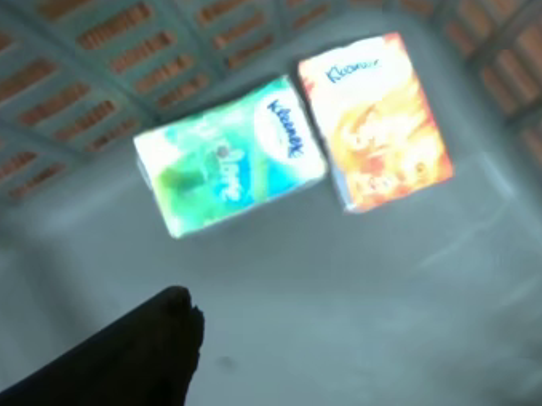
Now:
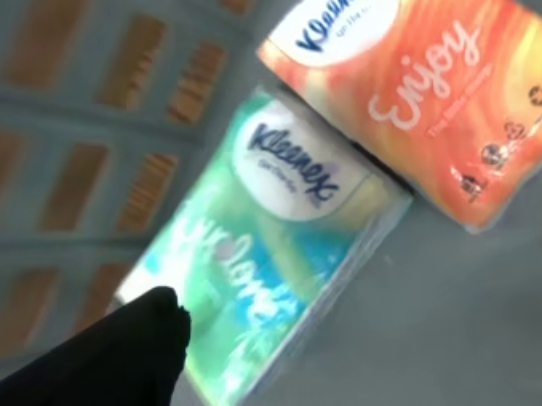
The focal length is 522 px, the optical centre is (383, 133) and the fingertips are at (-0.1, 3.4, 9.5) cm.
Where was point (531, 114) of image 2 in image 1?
[412, 173]
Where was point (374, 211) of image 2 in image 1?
[311, 176]
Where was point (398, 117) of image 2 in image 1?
[355, 140]
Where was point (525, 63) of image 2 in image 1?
[422, 149]
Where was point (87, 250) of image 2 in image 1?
[118, 93]
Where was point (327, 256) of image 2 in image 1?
[280, 185]
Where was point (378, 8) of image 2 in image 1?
[373, 82]
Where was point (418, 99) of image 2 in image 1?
[369, 137]
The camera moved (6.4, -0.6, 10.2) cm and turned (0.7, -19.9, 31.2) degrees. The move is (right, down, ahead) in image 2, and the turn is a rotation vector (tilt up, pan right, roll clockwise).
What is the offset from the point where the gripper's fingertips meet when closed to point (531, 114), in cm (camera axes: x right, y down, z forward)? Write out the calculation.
Same point in image 1: (412, 173)
Lens distortion: small
Corrected for the turn = (412, 173) rotated by (-0.7, 19.9, -31.2) degrees = (617, 109)
Shift in x = 617 − 531 = 86 px
Pixels from centre = 617 − 383 = 234 px
Depth = (focal length × move right − pixels from centre × move ahead) ÷ shift = (522 × 6.4 − 234 × 10.2) ÷ 86 = (3340.8 − 2386.8) ÷ 86 = 954 ÷ 86 = 11.1 cm
Right of the camera = (x − centre x) × depth ÷ focal length = (531 − 383) × 11.1 ÷ 522 = 3.1 cm
Down from the camera = (y − centre y) × depth ÷ focal length = (114 − 133) × 11.1 ÷ 522 = -0.4 cm
From the fingertips = (right, down, depth) − fingertips = (3.1, -0.4, 11.1) − (-0.1, 3.4, 9.5) = (3.2, -3.8, 1.6) cm
Would closing now pinch that exact spot? no
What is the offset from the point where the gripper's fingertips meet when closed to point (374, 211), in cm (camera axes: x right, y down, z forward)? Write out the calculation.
Same point in image 1: (311, 176)
Lens distortion: small
Corrected for the turn = (311, 176) rotated by (-0.7, 19.9, -31.2) degrees = (521, 166)
Shift in x = 521 − 374 = 147 px
Pixels from centre = 521 − 383 = 138 px
Depth = (focal length × move right − pixels from centre × move ahead) ÷ shift = (522 × 6.4 − 138 × 10.2) ÷ 147 = (3340.8 − 1407.6) ÷ 147 = 1933.2 ÷ 147 = 13.2 cm
Right of the camera = (x − centre x) × depth ÷ focal length = (374 − 383) × 13.2 ÷ 522 = -0.2 cm
Down from the camera = (y − centre y) × depth ÷ focal length = (211 − 133) × 13.2 ÷ 522 = 2.0 cm
From the fingertips = (right, down, depth) − fingertips = (-0.2, 2.0, 13.2) − (-0.1, 3.4, 9.5) = (-0.1, -1.4, 3.7) cm
Would closing now pinch that exact spot? no
